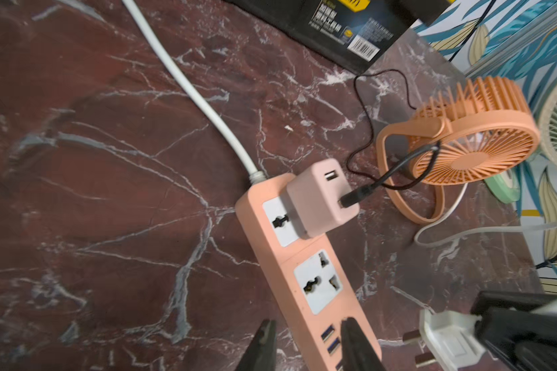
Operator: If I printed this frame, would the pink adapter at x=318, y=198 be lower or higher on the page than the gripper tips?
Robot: In the frame, the pink adapter at x=318, y=198 appears higher than the gripper tips.
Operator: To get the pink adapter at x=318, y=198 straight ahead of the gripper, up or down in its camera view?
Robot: It has to go up to point at the pink adapter at x=318, y=198.
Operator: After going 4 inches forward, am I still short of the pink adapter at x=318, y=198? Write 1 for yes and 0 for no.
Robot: 0
